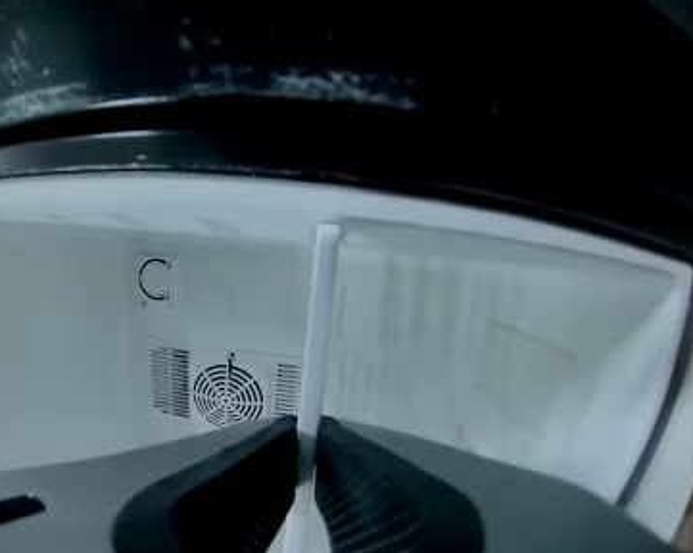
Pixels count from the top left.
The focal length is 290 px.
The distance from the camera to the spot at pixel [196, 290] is 10.7 inches.
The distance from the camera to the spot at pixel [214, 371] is 11.0 inches.
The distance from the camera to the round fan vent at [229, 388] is 11.1 inches.
